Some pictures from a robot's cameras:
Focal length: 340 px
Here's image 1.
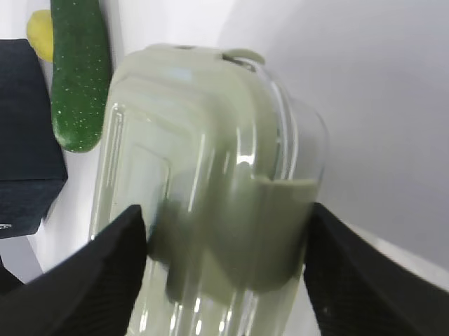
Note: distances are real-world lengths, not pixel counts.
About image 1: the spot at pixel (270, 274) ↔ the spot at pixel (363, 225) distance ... 0.049 m
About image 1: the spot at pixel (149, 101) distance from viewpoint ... 0.117 m
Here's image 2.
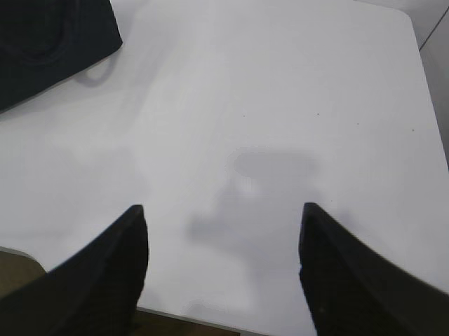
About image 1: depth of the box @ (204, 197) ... 0.094 m
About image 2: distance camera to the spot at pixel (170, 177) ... 0.392 m
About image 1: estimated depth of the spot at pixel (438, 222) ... 0.109 m
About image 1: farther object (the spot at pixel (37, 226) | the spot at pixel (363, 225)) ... The spot at pixel (37, 226)
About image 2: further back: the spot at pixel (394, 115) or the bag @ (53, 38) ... The spot at pixel (394, 115)
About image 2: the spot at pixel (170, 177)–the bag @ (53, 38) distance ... 0.190 m
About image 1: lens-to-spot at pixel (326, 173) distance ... 0.138 m
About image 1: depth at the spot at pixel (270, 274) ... 0.096 m
